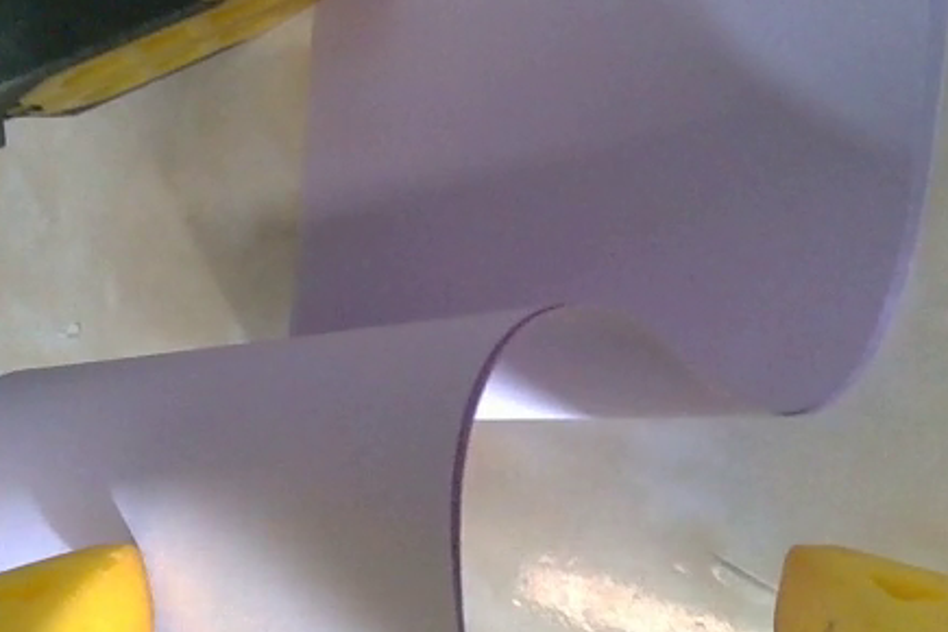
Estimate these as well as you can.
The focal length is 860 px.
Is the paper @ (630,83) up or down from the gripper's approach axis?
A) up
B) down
A
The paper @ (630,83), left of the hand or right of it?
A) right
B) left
A
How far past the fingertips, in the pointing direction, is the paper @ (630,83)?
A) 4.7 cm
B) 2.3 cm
A
